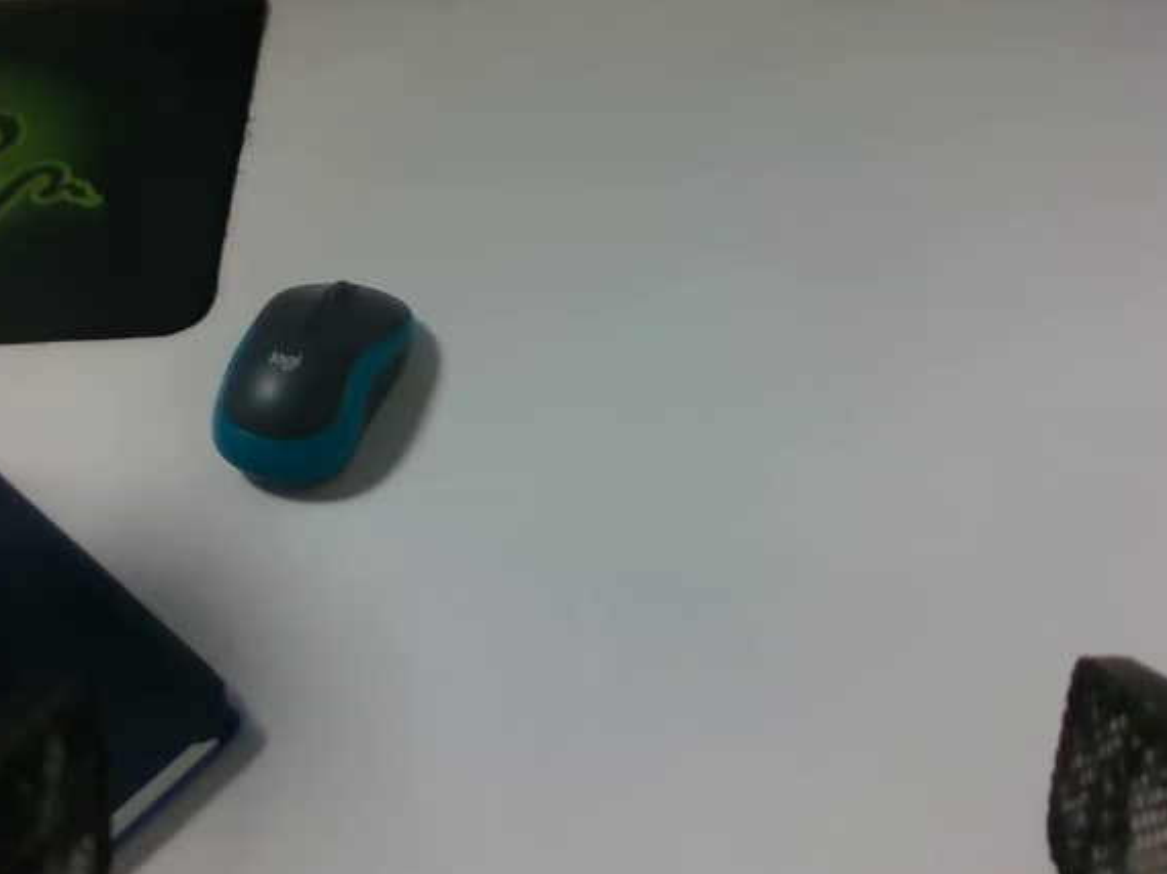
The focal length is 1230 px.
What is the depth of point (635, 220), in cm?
51.4
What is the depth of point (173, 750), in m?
0.378
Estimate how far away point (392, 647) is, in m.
0.406
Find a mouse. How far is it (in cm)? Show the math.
Pixel: (314, 383)
Endpoints: (252, 477), (360, 287)
Span in pixels = √((360 − 252)² + (477 − 287)²) = 219 px
Actual span ≈ 8.2 cm
Depth = focal length × actual span / span in pixels = 1230 × 8.2 / 219 = 46.1 cm
